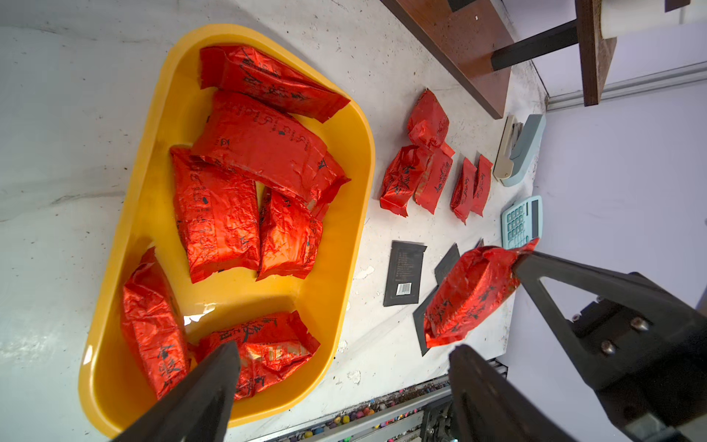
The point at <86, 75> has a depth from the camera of 6 inches.
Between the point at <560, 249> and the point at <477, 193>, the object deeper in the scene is the point at <560, 249>.
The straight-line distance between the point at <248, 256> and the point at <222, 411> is 5 inches.
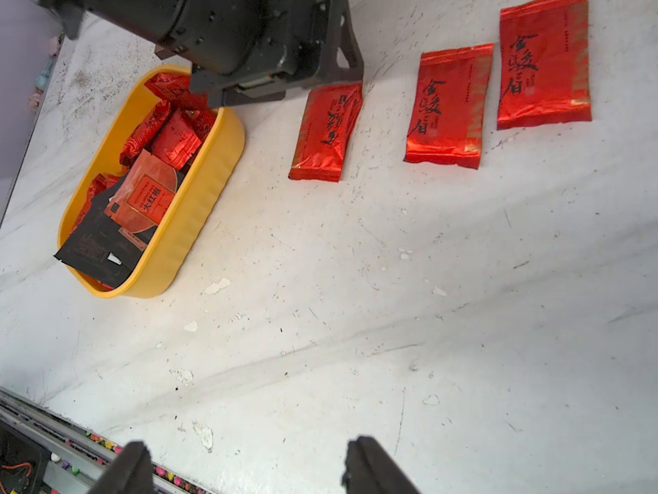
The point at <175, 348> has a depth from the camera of 14 inches.
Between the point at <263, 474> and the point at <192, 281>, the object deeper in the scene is the point at <192, 281>.
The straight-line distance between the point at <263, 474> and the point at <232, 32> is 12 inches.
